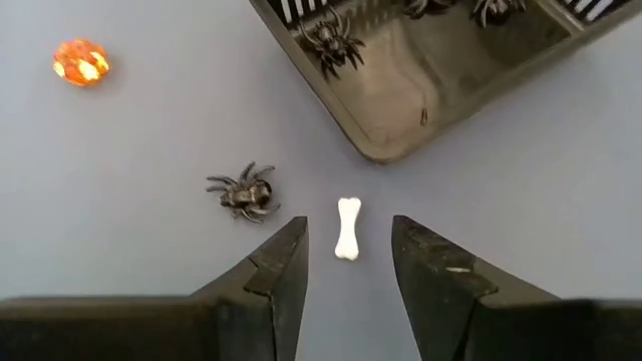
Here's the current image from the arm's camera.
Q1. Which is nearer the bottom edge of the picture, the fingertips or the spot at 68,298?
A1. The spot at 68,298

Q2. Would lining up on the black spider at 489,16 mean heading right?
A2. Yes

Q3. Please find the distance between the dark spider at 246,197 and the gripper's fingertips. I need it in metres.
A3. Around 0.056 m

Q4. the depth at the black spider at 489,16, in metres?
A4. Around 0.166 m

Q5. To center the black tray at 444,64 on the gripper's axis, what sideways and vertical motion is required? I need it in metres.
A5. 0.051 m right, 0.053 m up

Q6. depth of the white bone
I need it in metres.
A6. Around 0.134 m

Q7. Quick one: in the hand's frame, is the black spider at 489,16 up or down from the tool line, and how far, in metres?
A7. 0.076 m up

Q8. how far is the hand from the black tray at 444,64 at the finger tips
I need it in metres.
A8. Around 0.104 m

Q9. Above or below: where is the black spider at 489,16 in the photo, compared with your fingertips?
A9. Above

